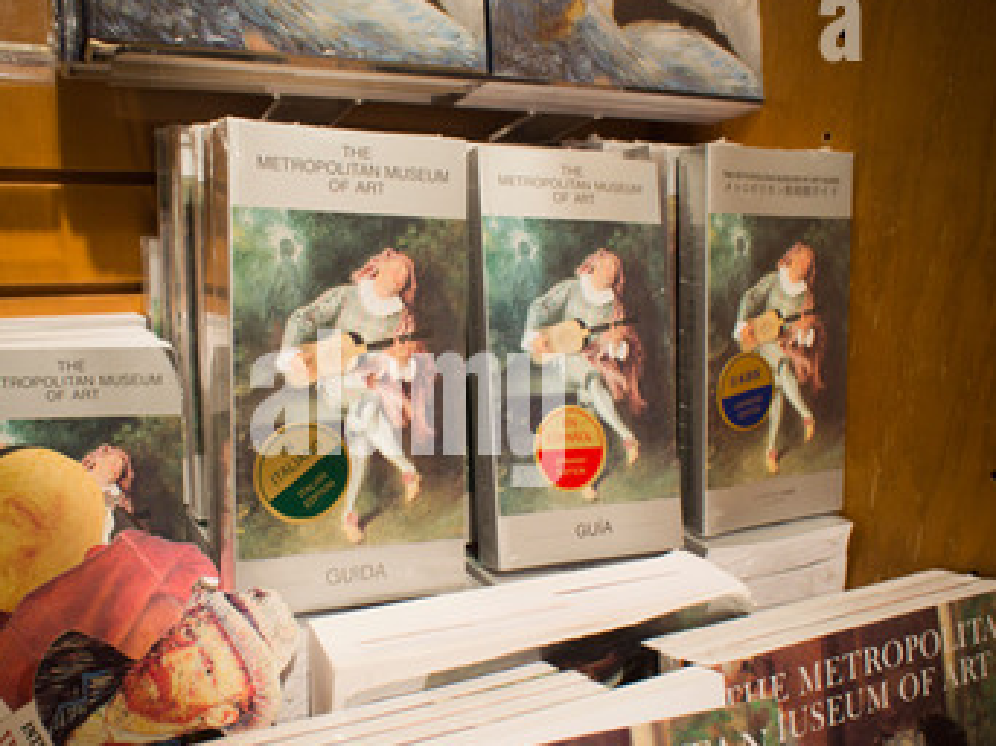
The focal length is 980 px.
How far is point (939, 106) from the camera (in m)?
0.504
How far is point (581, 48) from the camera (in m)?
0.537
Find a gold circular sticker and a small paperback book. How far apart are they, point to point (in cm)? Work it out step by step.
Gold circular sticker: at (301, 470), depth ~ 47.7 cm
Small paperback book: at (339, 359), depth ~ 47.8 cm
Difference in the image plane ~ 5.7 cm
Depth difference = 47.8 - 47.7 = 0.1 cm
Straight-line distance = sqrt(difference in the image plane**2 + depth difference**2) = sqrt(5.7**2 + 0.1**2) = 5.7 cm
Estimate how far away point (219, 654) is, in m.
0.443
